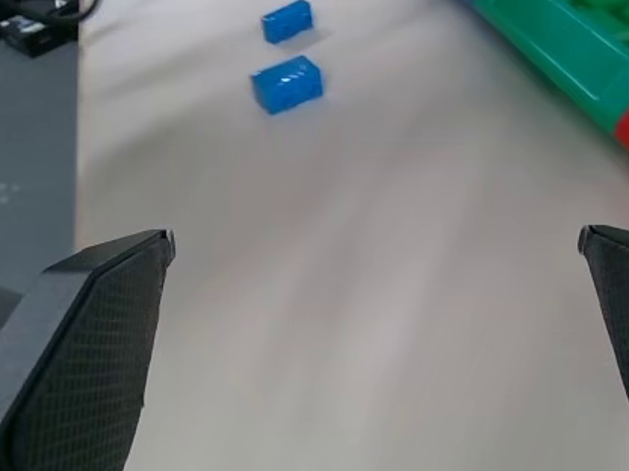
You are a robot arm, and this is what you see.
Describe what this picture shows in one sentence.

A gripper's two dark, textured fingers reach over a pale tabletop with two small blue blocks near the top and part of a green container in the upper right corner.

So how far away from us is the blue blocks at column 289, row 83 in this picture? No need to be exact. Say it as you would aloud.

Twenty-nine centimetres.

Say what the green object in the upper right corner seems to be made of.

Smooth, shiny plastic.

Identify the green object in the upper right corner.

It looks like part of a green bin or tray.

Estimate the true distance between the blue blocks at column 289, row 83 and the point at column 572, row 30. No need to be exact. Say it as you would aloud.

Thirteen centimetres.

